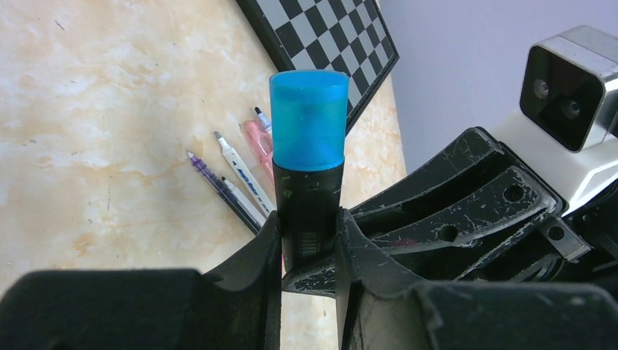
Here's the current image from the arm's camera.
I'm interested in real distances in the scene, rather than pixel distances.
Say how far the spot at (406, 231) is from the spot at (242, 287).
4.1 inches
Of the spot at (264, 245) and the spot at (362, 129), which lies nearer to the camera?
The spot at (264, 245)
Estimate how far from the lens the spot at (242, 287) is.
2.6 inches
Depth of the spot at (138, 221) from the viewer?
9.5 inches
